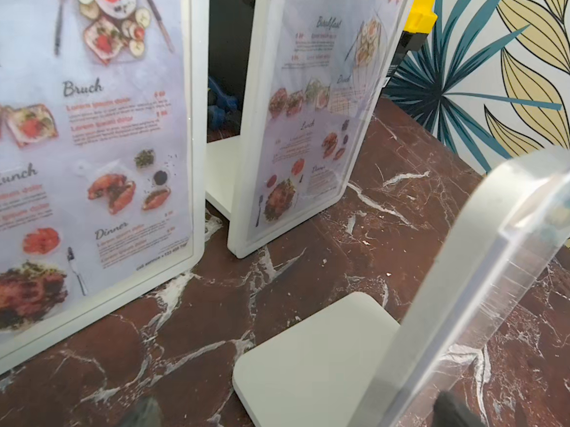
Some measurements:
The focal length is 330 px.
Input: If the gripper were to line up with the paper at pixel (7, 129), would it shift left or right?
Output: Left
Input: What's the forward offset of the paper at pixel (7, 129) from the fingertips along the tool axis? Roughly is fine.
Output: 0.07 meters
